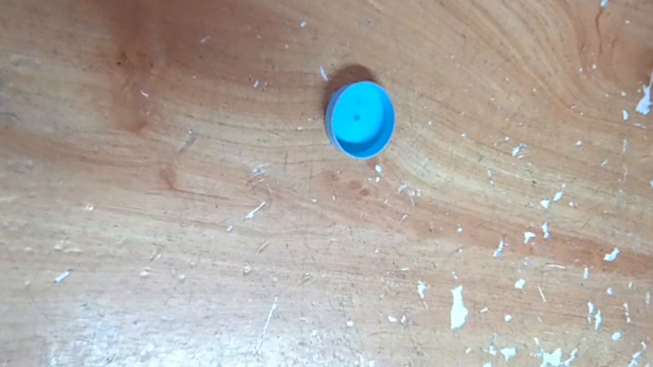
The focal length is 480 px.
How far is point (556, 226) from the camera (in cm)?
23.7
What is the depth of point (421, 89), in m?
0.19
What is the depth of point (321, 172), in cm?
18.3
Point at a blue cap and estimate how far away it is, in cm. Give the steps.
Position in the image: (360, 117)
Opposite edges: (325, 120), (394, 120)
Size in pixels = 394 - 325 = 69 px
Real size ≈ 2.7 cm
Depth = focal length × real size / size in pixels = 480 × 2.7 / 69 = 18.8 cm
